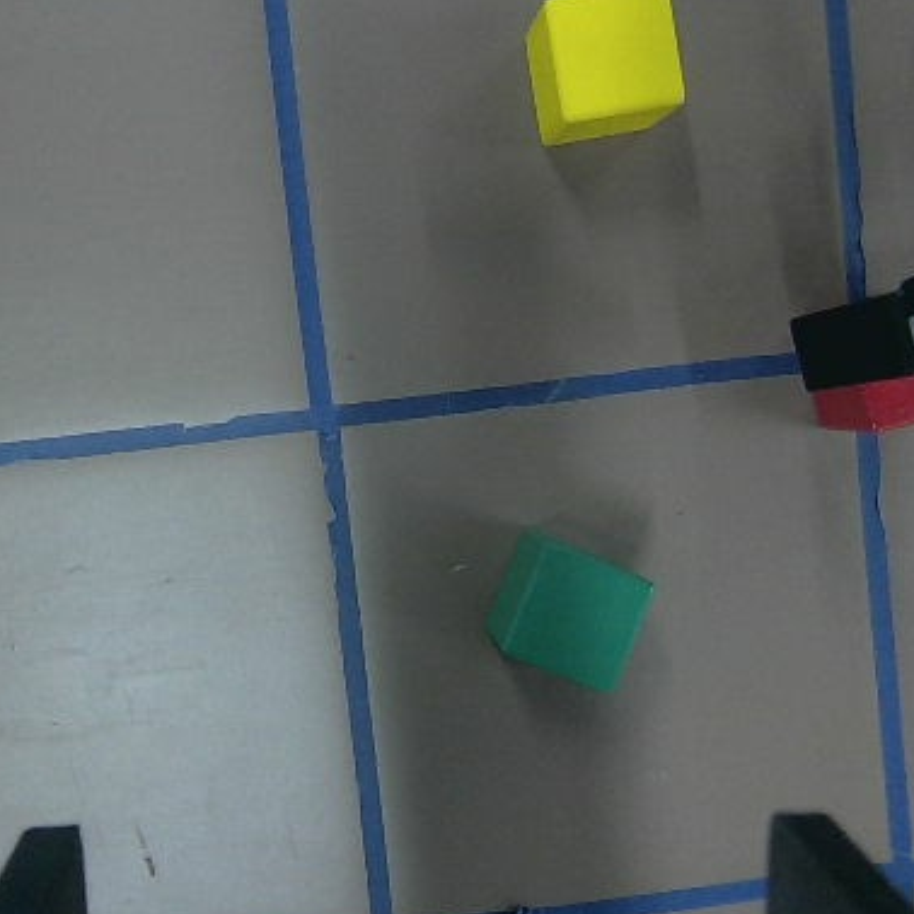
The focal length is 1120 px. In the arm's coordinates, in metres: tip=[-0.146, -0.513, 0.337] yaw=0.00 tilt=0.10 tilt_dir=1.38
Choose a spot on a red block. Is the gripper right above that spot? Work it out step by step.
Red block: at (874, 407)
Spot straight below the gripper: (351, 560)
Offset right in the picture ≈ 0.208 m
Offset up in the picture ≈ 0.063 m
Picture right, in the arm's axes = (cos(yaw), sin(yaw)) = (cos(0.00), sin(0.00)) = (1.000, 0.000)
Picture up, in the arm's axes = (-sin(yaw), cos(yaw)) = (0.000, 1.000)
Move = offset right × picture right + offset up × picture up = 0.208 × (1.000, 0.000) + 0.063 × (0.000, 1.000) = (0.208, 0.063) m
Goal = tip + move = (-0.146, -0.513) + (0.208, 0.063) = (0.062, -0.450) m
Distance to move = √(0.208² + 0.063²) = 0.217 m
Lined up (within 0.02 m)? 0.217 ≥ 0.02, so no
